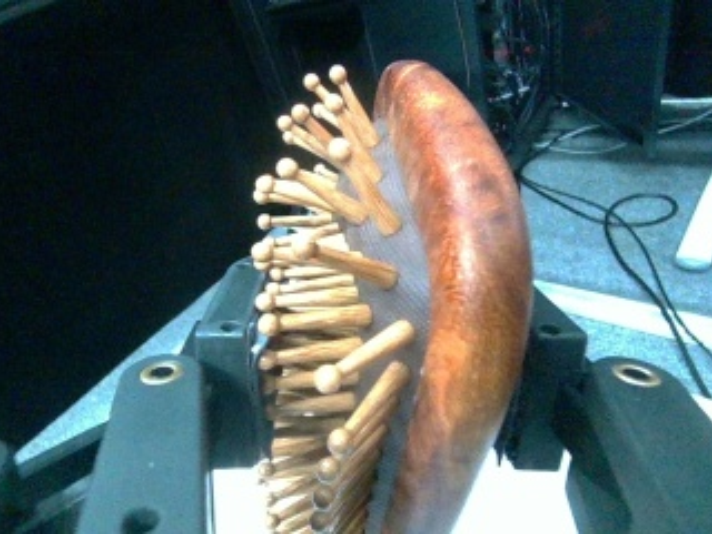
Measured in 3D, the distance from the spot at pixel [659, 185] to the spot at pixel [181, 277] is 1.38 m.
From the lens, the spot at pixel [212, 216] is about 1.25 m away.
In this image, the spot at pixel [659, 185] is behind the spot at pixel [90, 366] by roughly 0.42 m.
